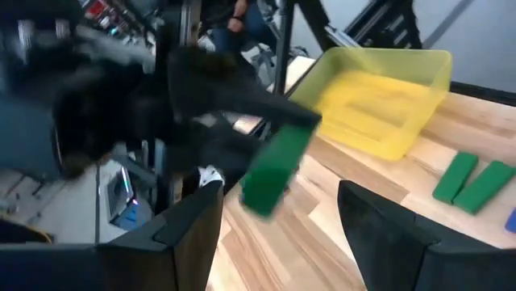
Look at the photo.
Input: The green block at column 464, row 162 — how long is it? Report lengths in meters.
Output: 0.077 m
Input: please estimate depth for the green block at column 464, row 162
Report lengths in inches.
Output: 13.8 in
